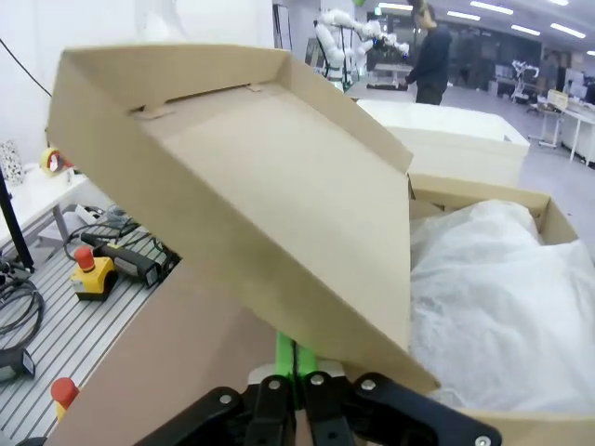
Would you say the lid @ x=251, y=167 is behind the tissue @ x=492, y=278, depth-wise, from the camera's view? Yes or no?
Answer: No.
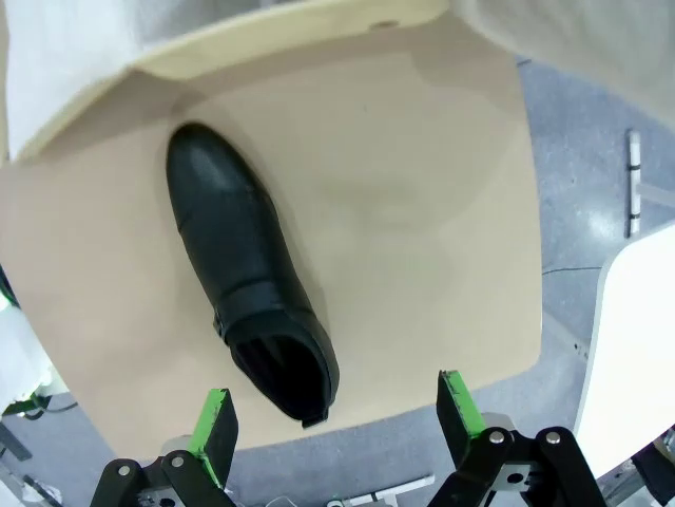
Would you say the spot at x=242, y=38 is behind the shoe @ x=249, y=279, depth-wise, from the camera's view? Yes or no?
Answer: No.
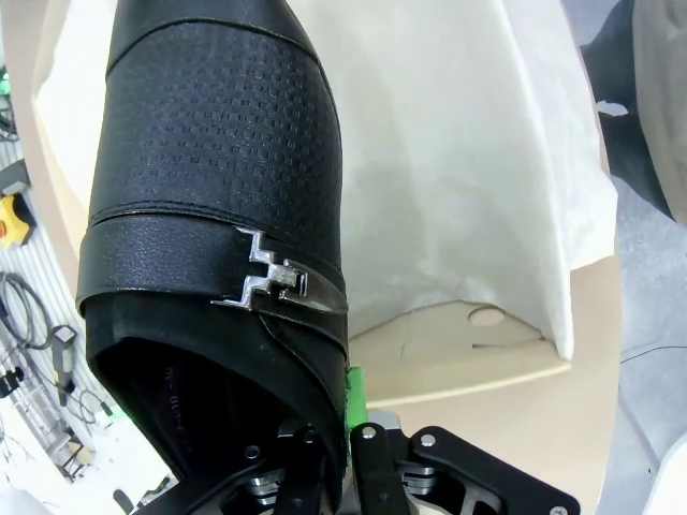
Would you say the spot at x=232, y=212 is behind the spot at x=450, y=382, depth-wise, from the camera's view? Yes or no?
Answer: No.
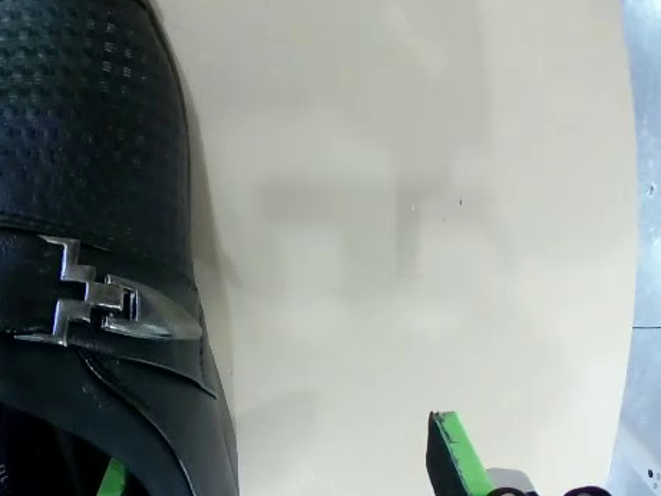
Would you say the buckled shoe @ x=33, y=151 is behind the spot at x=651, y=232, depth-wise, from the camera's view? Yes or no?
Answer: No.
